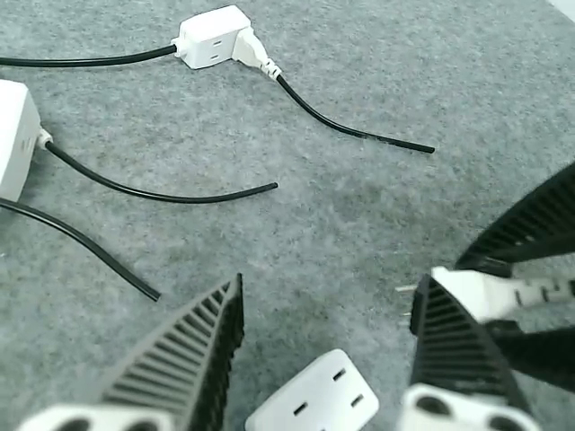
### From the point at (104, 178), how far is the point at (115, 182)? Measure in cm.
0.6 cm

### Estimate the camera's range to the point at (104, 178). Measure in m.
0.207 m

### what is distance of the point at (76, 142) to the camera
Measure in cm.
22.3 cm

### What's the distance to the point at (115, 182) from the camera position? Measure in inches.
8.2 in

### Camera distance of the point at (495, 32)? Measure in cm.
44.8 cm

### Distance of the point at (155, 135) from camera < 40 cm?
yes

